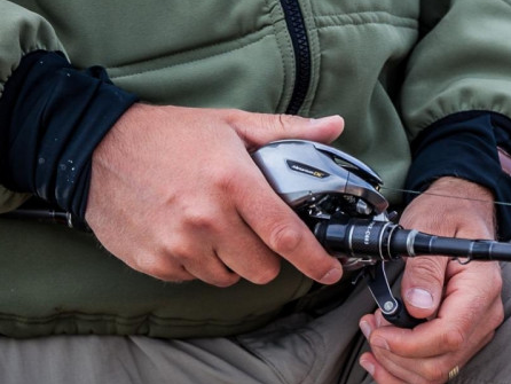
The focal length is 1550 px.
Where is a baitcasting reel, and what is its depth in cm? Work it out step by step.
Location: (337, 209)
Endpoints: (287, 140), (419, 321)
Size in the image = sqrt((419 - 287)^2 + (321 - 140)^2) = 224 px
Physical size ≈ 9.5 cm
Distance = focal length * physical size / size in the image = 1550 * 9.5 / 224 = 65.7 cm
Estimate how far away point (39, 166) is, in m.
0.654
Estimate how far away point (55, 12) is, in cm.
69.9
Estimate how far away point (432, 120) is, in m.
0.806
